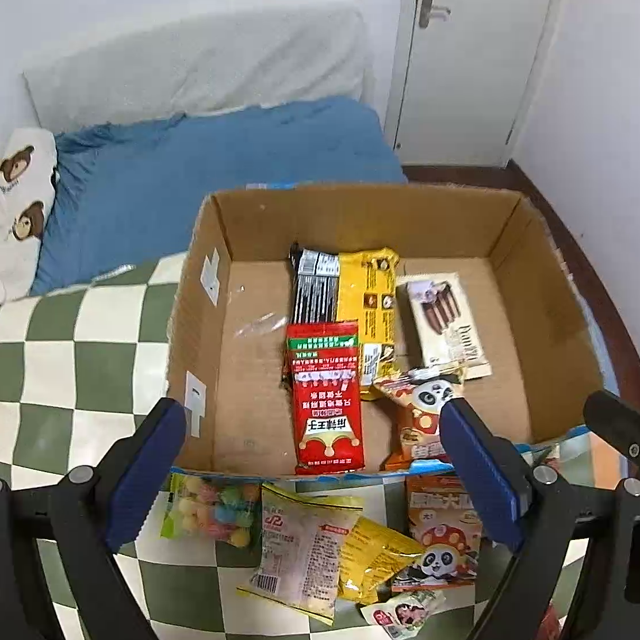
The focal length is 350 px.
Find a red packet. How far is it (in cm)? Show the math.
Position in the image: (322, 349)
Edge pixels: (293, 399), (359, 396)
Size in pixels = sqrt((359 - 293)^2 + (399 - 396)^2) = 66 px
True size ≈ 5.5 cm
Depth = focal length * true size / size in pixels = 350 * 5.5 / 66 = 29.2 cm
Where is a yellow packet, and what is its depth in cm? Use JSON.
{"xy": [367, 273], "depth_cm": 34.7}
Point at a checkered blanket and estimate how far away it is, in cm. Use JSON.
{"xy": [50, 378], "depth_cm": 29.8}
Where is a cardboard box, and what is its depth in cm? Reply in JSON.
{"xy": [488, 237], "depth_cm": 36.8}
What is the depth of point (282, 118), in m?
1.236
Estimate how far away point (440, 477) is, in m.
0.269
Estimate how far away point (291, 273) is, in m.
0.387
